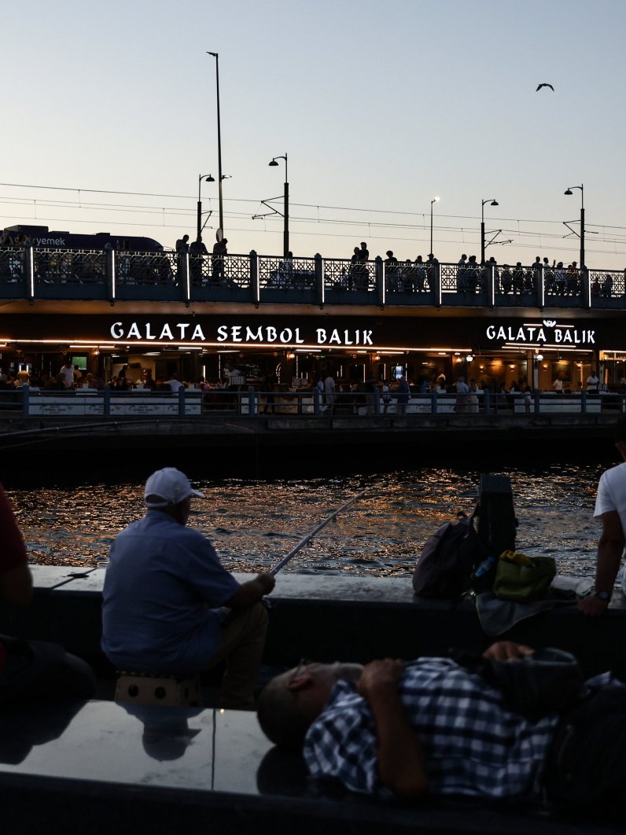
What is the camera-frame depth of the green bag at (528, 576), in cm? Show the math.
Edges: (496, 568), (554, 578)
Physical size parallel to the image plane ≈ 25.5 cm
Size in pixels = √((554 - 496)² + (578 - 568)²) = 59 px
Focal length ≈ 1200 px
Distance = focal length · physical size / size in pixels = 1200 · 25.5 / 59 = 518.6 cm
